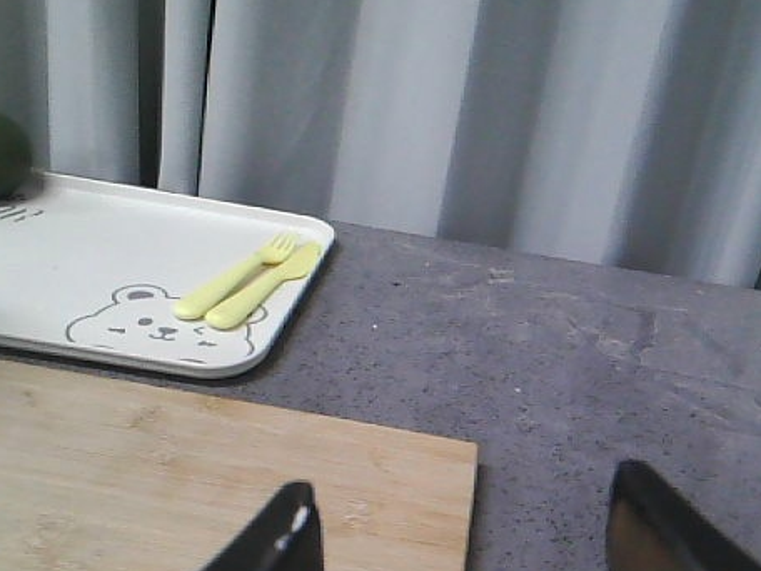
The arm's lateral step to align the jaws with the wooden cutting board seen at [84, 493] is 6.7 in left.
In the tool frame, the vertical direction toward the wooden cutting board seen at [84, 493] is down.
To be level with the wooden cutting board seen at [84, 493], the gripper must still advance 8.6 in.
